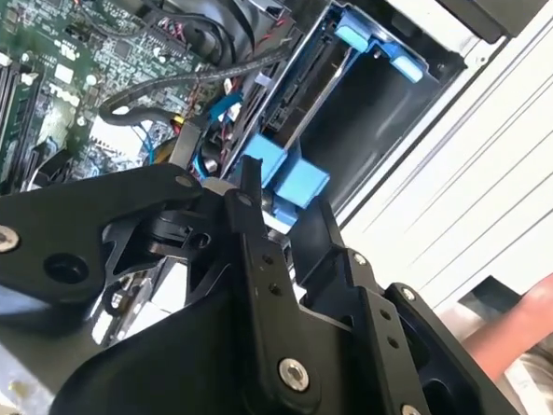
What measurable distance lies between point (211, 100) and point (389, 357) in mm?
284

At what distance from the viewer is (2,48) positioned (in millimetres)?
302

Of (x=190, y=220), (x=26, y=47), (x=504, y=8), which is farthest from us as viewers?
(x=26, y=47)

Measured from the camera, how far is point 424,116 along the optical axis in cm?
18.3

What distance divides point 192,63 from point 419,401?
0.302 metres

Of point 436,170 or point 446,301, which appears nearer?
point 436,170

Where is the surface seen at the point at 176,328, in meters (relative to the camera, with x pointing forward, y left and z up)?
(0.071, 0.019, -0.024)

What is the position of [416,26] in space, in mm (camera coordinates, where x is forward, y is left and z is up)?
(166, -63, 81)

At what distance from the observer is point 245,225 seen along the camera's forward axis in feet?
0.345

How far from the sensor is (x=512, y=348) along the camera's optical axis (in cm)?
61.4

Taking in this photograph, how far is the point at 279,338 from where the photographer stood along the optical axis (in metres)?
0.071

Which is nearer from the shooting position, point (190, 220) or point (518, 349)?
point (190, 220)

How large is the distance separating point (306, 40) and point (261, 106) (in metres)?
0.042

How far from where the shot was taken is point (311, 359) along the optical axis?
0.071m

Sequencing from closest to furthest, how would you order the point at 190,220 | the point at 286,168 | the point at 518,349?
the point at 190,220 < the point at 286,168 < the point at 518,349

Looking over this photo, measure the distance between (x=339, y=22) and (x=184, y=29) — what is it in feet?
0.556

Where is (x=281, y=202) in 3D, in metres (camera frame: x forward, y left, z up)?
(0.224, -0.003, 0.003)

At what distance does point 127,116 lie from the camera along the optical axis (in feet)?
0.557

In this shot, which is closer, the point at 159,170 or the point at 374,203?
the point at 159,170

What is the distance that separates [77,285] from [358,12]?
166 millimetres

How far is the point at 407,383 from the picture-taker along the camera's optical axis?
0.251 feet

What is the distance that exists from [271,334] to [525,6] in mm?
172

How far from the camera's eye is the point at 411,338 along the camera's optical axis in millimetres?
107
